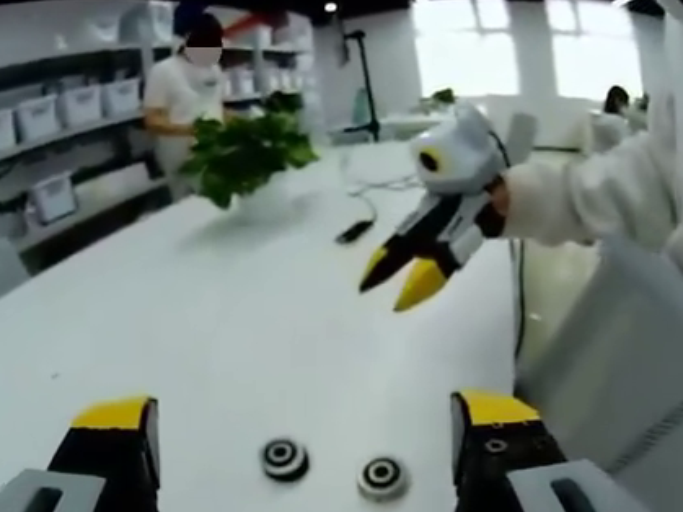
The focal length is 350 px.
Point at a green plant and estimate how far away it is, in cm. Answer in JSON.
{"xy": [235, 155], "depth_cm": 80.7}
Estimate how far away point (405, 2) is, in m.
4.37
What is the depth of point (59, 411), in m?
0.34
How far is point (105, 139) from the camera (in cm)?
249.5
